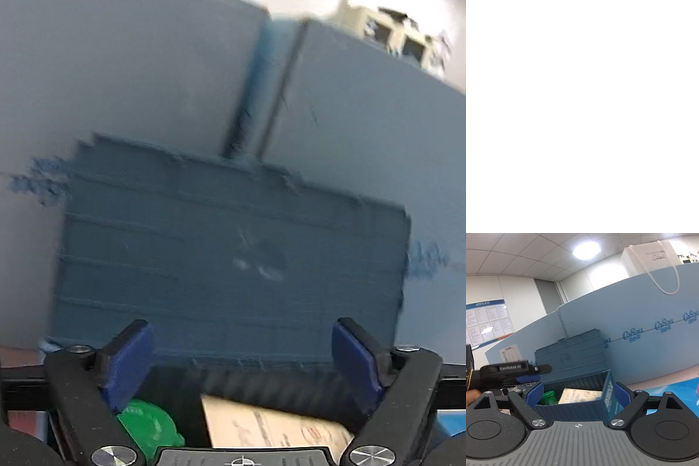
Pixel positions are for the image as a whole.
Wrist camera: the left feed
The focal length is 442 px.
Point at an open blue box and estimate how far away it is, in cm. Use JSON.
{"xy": [226, 261], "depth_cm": 21.9}
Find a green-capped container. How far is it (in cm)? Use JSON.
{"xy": [149, 425], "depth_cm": 17.7}
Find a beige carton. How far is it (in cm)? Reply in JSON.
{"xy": [273, 428], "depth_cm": 22.0}
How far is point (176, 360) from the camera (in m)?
0.207
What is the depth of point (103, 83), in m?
0.236
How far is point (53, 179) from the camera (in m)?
0.250
